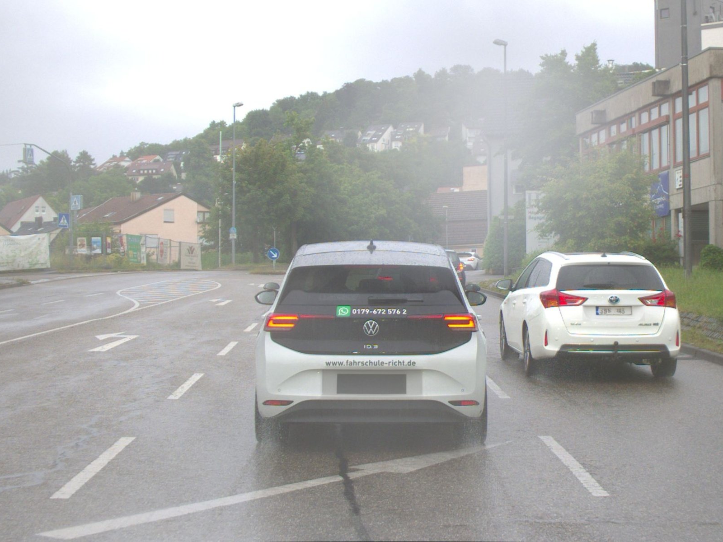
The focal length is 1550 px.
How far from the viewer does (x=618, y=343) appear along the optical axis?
16.6m

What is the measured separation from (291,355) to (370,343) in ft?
1.92

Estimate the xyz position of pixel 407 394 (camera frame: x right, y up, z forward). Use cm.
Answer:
(32, -86, 1080)

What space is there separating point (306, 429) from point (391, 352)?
2.65ft

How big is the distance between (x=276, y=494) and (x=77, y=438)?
3103mm

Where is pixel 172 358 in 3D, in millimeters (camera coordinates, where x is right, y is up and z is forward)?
(-2462, -1132, 20207)

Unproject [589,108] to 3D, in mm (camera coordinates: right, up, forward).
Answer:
(10247, 7281, 69522)

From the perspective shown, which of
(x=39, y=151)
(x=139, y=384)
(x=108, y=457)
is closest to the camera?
(x=108, y=457)

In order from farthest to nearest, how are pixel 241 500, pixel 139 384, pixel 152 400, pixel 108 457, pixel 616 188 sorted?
pixel 616 188 > pixel 139 384 > pixel 152 400 > pixel 108 457 > pixel 241 500

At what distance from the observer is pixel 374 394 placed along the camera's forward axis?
425 inches

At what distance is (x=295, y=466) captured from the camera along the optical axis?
10779 mm

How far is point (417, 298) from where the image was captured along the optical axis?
35.7ft

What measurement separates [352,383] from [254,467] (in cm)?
89

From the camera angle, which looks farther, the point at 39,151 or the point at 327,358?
the point at 39,151

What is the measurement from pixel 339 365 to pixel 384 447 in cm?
67

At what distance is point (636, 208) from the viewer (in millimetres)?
40140

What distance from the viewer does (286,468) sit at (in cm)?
1080

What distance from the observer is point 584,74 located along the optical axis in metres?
68.2

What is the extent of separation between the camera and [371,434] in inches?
423

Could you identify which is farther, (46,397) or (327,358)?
(46,397)

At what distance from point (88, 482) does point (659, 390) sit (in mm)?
8361

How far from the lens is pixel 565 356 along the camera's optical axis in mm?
16782

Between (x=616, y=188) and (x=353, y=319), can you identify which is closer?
(x=353, y=319)
